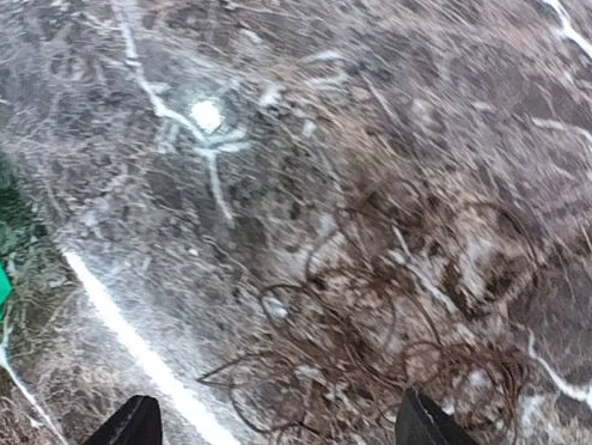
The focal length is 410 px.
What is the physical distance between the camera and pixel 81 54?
260 mm

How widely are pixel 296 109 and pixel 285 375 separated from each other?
14.9 cm

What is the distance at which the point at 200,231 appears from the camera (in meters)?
0.229

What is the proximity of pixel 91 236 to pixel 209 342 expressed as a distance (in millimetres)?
102

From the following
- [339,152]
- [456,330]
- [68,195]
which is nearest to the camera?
[456,330]

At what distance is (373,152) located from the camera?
222 millimetres

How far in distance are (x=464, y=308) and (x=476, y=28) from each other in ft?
0.558

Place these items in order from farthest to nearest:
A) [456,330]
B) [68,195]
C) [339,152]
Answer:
[68,195] > [339,152] > [456,330]

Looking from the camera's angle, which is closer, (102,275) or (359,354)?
(359,354)

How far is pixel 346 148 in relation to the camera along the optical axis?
0.735 feet

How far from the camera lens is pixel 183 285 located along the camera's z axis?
0.226 m

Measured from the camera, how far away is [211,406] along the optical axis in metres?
0.215

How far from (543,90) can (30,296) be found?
0.362 metres

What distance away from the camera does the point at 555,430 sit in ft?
0.613

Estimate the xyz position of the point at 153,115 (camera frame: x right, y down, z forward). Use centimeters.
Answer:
(-9.0, -6.8, 24.3)

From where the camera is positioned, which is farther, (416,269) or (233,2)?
(233,2)

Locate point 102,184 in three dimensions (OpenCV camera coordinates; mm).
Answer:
(-124, -24, 242)

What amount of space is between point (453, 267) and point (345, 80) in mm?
122

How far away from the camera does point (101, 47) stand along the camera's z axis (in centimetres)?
25.8

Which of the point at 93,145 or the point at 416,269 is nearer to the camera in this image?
the point at 416,269

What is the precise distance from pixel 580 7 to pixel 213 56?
26.1 cm

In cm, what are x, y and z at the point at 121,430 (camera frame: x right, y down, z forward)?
(-3.6, 4.4, 7.4)

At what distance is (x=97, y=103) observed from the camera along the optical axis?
0.824 ft
